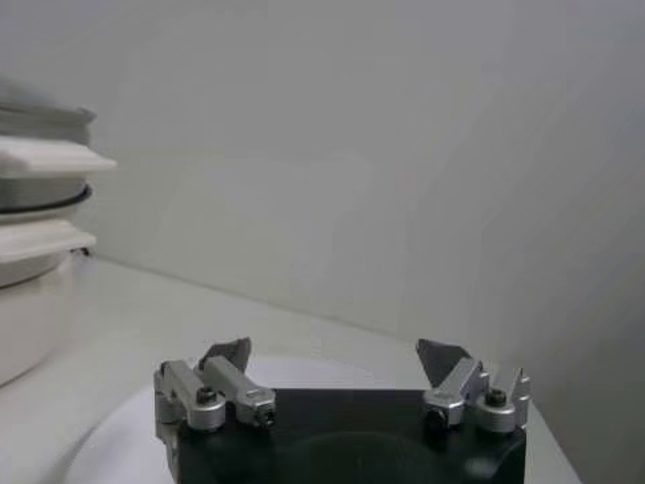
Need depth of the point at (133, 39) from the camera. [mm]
Around 595 mm
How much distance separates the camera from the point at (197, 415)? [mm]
Around 138 mm
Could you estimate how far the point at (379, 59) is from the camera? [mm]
Around 548 mm
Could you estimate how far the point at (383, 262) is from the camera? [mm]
Around 594 mm
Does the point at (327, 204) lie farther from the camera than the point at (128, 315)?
Yes
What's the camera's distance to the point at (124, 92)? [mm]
Around 611 mm
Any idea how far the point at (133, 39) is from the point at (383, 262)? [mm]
Around 459 mm
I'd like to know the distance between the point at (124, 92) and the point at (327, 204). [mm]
Around 329 mm
